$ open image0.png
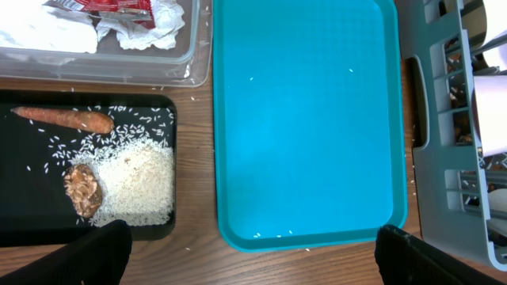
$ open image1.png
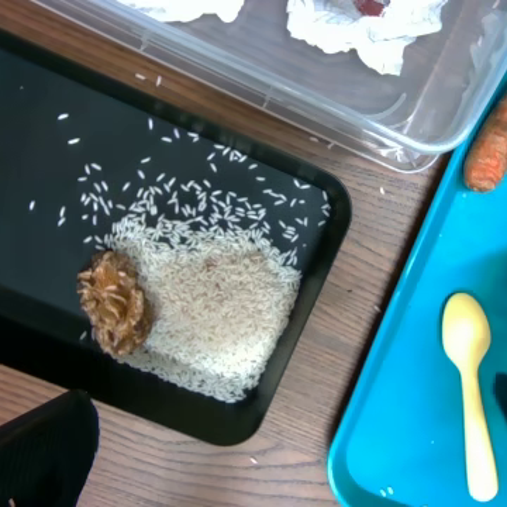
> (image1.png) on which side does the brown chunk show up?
Left.
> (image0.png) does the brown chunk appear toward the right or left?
Left.
